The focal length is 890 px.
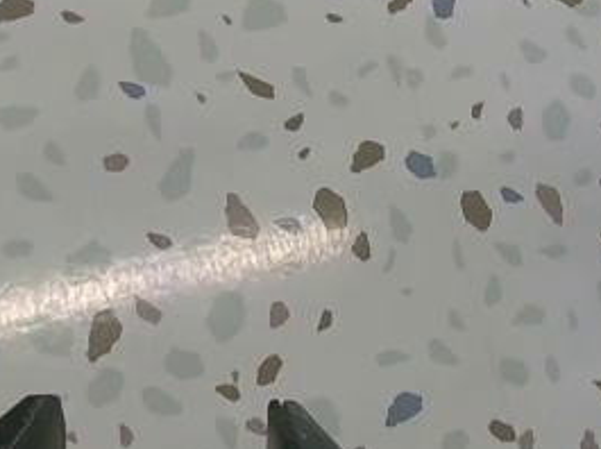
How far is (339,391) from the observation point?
0.359 m

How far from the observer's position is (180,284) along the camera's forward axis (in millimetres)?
344

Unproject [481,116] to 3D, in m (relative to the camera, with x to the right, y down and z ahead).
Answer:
(0.082, -0.049, 0.418)

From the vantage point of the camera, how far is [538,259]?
0.411 metres

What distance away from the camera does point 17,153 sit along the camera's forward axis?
33.2cm

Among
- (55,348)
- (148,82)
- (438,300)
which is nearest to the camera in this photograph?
(55,348)

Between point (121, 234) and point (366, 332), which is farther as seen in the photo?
point (366, 332)

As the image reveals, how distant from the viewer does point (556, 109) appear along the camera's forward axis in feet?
1.427

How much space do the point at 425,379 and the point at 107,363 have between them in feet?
0.441

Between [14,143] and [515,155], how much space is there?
0.225 m

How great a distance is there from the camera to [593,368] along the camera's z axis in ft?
1.343

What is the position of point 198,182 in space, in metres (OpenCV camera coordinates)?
(-0.042, -0.017, 0.357)

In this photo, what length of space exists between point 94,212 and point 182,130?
0.051 m

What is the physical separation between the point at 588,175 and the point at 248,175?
0.170m

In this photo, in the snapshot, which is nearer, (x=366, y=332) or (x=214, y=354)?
(x=214, y=354)

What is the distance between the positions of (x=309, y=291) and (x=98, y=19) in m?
0.140

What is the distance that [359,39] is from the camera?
1.319 feet

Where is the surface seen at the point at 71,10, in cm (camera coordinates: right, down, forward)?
(-9.3, -8.6, 35.3)

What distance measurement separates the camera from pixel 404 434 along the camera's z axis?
36.6 centimetres

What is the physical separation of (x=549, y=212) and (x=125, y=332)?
8.11 inches

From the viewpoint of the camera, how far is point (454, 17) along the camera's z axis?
1.394 feet

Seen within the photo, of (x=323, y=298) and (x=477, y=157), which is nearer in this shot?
(x=323, y=298)

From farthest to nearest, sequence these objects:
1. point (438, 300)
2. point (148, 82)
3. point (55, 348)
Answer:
point (438, 300) > point (148, 82) > point (55, 348)
